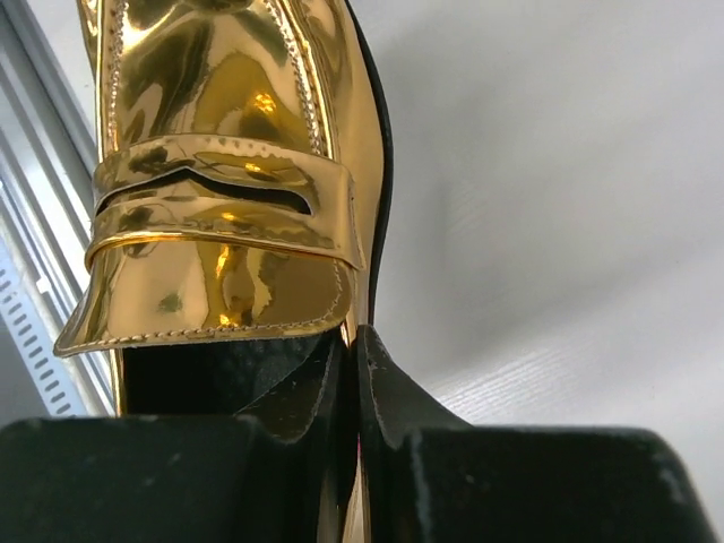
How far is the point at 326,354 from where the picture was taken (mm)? 113
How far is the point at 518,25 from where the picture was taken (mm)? 266
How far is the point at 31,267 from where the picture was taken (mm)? 377
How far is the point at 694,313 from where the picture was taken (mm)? 253
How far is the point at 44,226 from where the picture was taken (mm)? 372
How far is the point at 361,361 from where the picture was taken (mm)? 109
